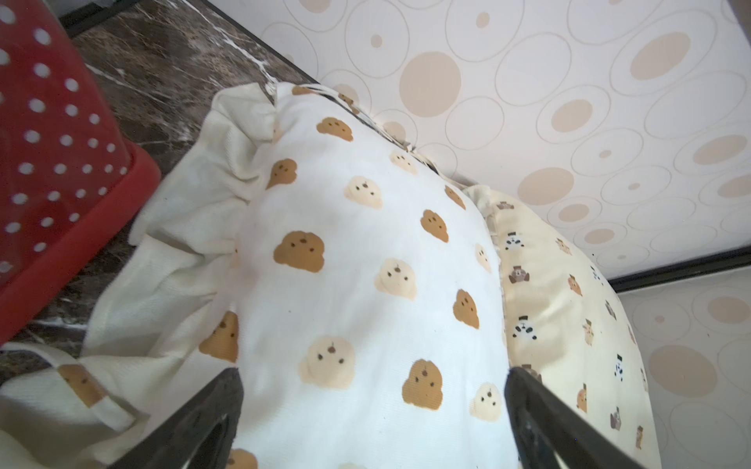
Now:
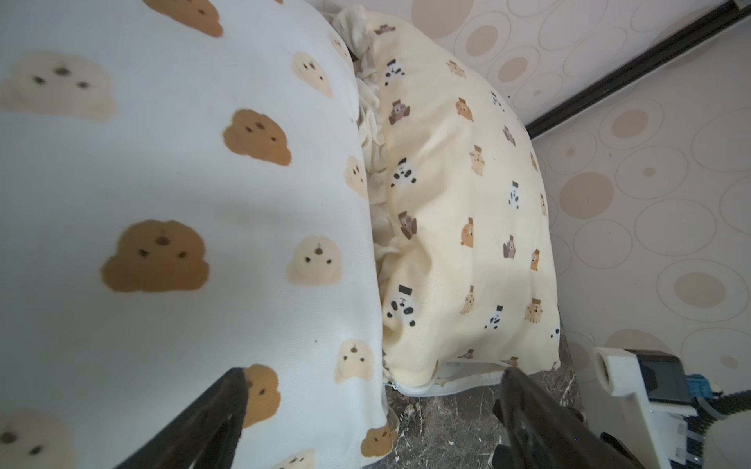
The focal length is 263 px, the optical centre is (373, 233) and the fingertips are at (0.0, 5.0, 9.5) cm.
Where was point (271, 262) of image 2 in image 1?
[466, 397]
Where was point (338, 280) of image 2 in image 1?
[497, 419]
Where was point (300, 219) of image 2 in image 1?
[482, 368]
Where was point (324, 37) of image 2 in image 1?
[482, 224]
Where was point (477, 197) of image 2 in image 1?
[589, 365]
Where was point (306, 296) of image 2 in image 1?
[479, 428]
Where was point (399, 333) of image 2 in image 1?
out of view
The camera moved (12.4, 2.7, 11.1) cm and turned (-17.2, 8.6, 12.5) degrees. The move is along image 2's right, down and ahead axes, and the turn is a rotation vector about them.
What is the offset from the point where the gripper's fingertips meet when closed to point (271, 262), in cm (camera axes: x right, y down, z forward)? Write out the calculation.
In image 1: (466, 397)
Lens distortion: small
With the camera's turn undone = (466, 397) rotated by (17.2, -8.6, -12.5) degrees = (436, 283)
Disparity in x = 436 - 271 = 165 px
Pixels from centre = 436 - 373 = 63 px
Depth = (focal length * move right - pixels from centre * move ahead) / disparity = (263 * 12.4 - 63 * 11.1) / 165 = (3261.2 - 699.3) / 165 = 2561.9 / 165 = 15.5 cm
Right of the camera = (x - centre x) * depth / focal length = (271 - 373) * 15.5 / 263 = -6.0 cm
Down from the camera = (y - centre y) * depth / focal length = (262 - 233) * 15.5 / 263 = 1.7 cm
From the fingertips = (right, down, depth) - fingertips = (-6.0, 1.7, 15.5) - (0.0, 5.0, 9.5) = (-6.0, -3.3, 6.0) cm
Would the fingertips close on that exact spot? no
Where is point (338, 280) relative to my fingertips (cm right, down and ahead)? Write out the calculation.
In image 1: (497, 419)
Lens distortion: small
With the camera's turn undone = (497, 419) rotated by (17.2, -8.6, -12.5) degrees = (462, 292)
Disparity in x = 462 - 338 = 124 px
Pixels from centre = 462 - 373 = 89 px
Depth = (focal length * move right - pixels from centre * move ahead) / disparity = (263 * 12.4 - 89 * 11.1) / 124 = (3261.2 - 987.9) / 124 = 2273.3 / 124 = 18.3 cm
Right of the camera ≈ -2.4 cm
Down from the camera ≈ 3.0 cm
From the fingertips = (right, down, depth) - fingertips = (-2.4, 3.0, 18.3) - (0.0, 5.0, 9.5) = (-2.4, -2.0, 8.8) cm
Would the fingertips close on that exact spot? no
